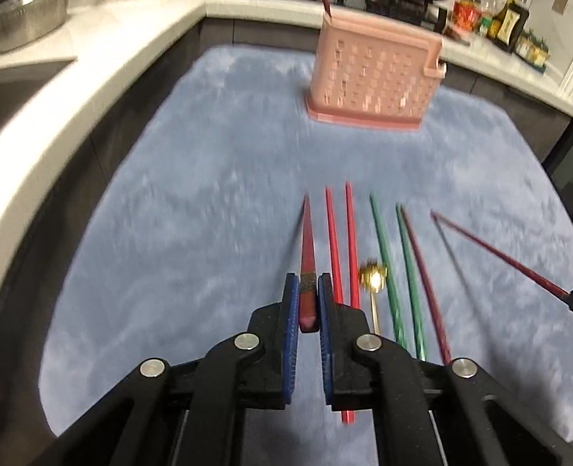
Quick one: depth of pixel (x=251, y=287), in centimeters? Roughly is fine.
27 cm
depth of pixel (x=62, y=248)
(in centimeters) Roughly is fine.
31 cm
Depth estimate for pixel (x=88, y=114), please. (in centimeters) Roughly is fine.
31 cm
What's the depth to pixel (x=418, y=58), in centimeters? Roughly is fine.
33 cm
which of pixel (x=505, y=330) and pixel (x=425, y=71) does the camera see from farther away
pixel (x=425, y=71)
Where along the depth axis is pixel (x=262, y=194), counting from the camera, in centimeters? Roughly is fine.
33 cm
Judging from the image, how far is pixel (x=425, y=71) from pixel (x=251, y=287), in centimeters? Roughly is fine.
36 cm
